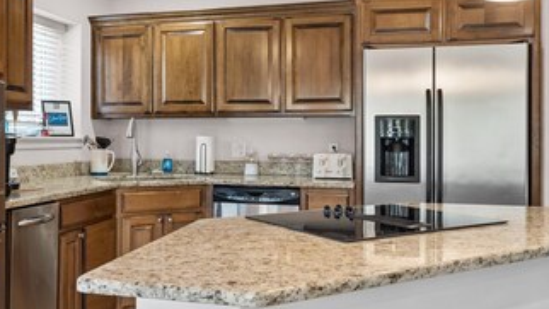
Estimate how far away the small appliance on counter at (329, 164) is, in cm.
412.5
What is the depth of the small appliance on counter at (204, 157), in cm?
450.4
